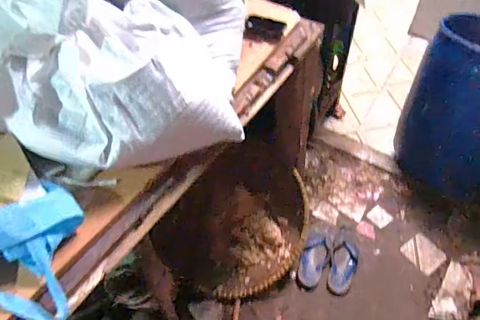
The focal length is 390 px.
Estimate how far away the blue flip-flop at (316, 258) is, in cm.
145.8
